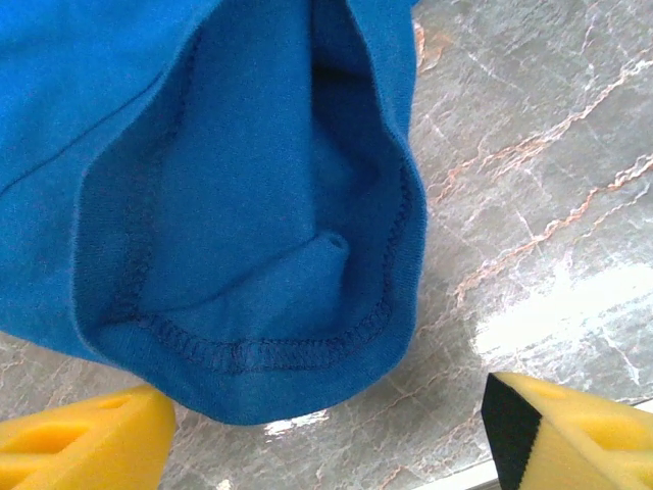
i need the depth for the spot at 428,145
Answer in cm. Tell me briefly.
The spot at 428,145 sits 12.5 cm from the camera.

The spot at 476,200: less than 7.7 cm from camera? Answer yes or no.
No

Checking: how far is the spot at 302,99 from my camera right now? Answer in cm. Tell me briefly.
The camera sees the spot at 302,99 at a depth of 12.7 cm.

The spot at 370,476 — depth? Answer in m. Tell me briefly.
In this image, the depth of the spot at 370,476 is roughly 0.130 m.

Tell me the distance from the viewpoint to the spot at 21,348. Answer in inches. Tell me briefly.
In this image, the depth of the spot at 21,348 is roughly 5.4 in.

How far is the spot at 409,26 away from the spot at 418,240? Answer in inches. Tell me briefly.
The 3D distance between the spot at 409,26 and the spot at 418,240 comes to 2.5 in.

